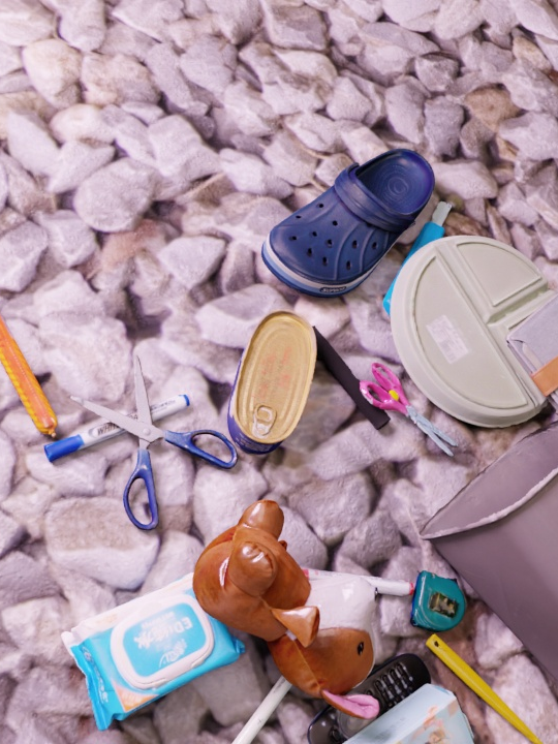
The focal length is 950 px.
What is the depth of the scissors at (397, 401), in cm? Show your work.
Edges: (370, 369), (454, 454)
True size parallel to the image plane ≈ 12.9 cm
Apparent size = sqrt((454 - 370)^2 + (454 - 369)^2) = 120 px
Distance from the camera = focal length * true size / apparent size = 950 * 12.9 / 120 = 102.1 cm
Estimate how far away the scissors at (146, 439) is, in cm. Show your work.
Edges: (135, 356), (224, 469)
True size parallel to the image plane ≈ 13.8 cm
Apparent size = sqrt((224 - 135)^2 + (469 - 356)^2) = 144 px
Distance from the camera = focal length * true size / apparent size = 950 * 13.8 / 144 = 91.0 cm
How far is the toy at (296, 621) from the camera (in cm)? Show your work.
Edges: (196, 562), (369, 715)
True size parallel to the image plane ≈ 20.3 cm
Apparent size = sqrt((369 - 196)^2 + (715 - 562)^2) = 231 px
Distance from the camera = focal length * true size / apparent size = 950 * 20.3 / 231 = 83.5 cm
